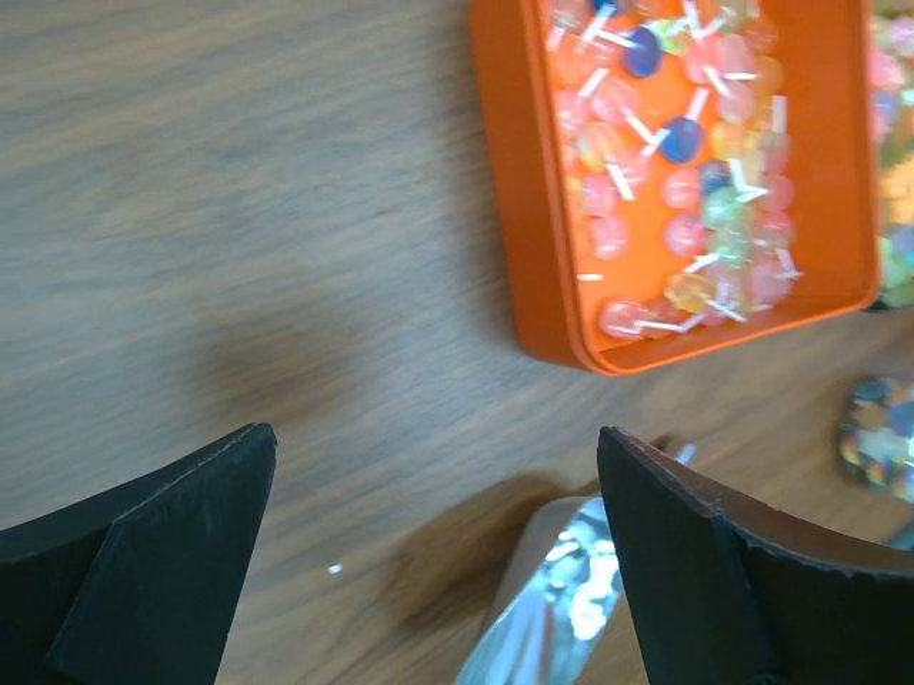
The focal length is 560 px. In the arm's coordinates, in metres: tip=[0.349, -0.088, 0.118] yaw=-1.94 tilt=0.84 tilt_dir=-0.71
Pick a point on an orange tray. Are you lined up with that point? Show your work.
Orange tray: pixel (823, 43)
Where the gripper would land, going straight down: (359, 388)
Error right in the image ≈ 0.234 m
Error up in the image ≈ 0.174 m
Image right, in the arm's axes = (cos(yaw), sin(yaw)) = (cos(-1.94), sin(-1.94)) = (-0.361, -0.933)
Image up, in the arm's axes = (-sin(yaw), cos(yaw)) = (0.933, -0.361)
Move = error right × image right + error up × image up = 0.234 × (-0.361, -0.933) + 0.174 × (0.933, -0.361) = (0.078, -0.281) m
Goal = tip + move = (0.349, -0.088) + (0.078, -0.281) = (0.427, -0.369) m
Distance to move = √(0.078² + (-0.281)²) = 0.292 m
Lined up (within 0.02 m)? 0.292 ≥ 0.02, so no
